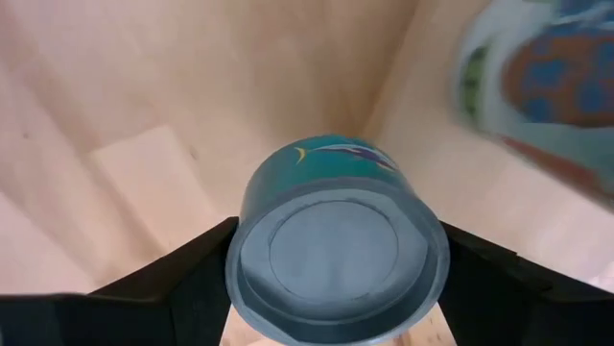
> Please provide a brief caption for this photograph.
Gripper holding a teal cylindrical container
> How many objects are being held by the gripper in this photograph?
The gripper is holding one object.
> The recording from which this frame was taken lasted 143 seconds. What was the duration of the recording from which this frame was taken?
The recording lasted 143 seconds.
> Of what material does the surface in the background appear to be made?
Light-coloured wood
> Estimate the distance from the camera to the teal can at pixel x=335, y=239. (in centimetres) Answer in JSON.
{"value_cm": 9}
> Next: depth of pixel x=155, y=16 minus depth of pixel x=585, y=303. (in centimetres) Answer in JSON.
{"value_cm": 8}
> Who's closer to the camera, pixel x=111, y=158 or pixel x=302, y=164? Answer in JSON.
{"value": "pixel x=302, y=164"}
